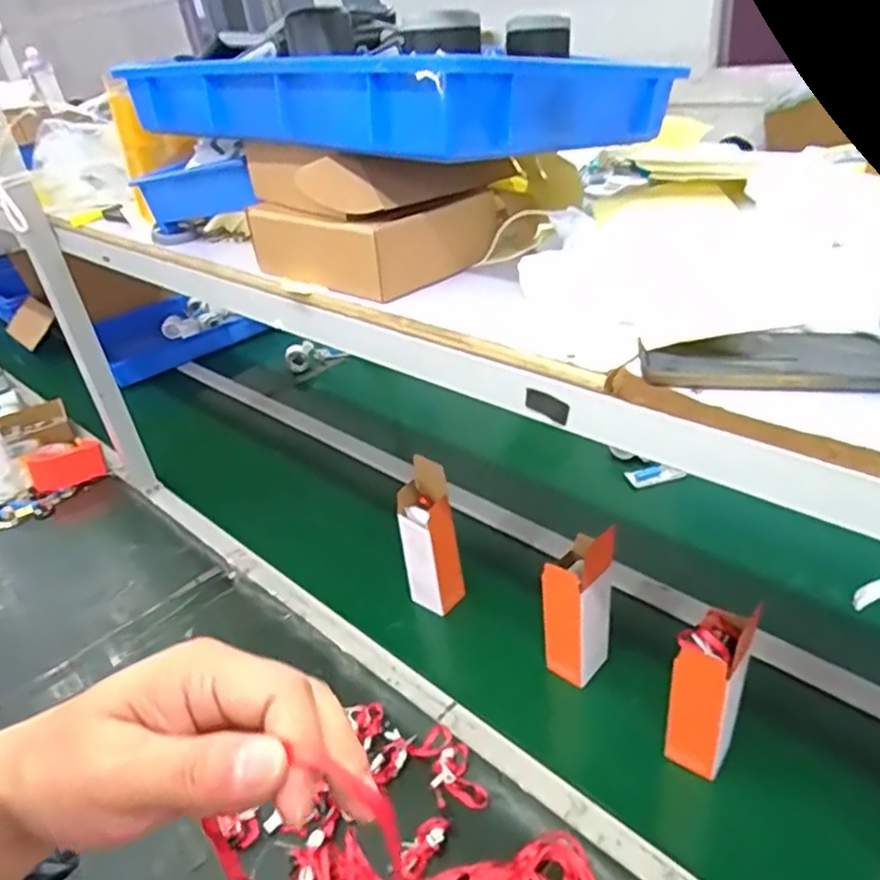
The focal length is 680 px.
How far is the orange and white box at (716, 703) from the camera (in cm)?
74.8
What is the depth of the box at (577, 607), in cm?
87.0
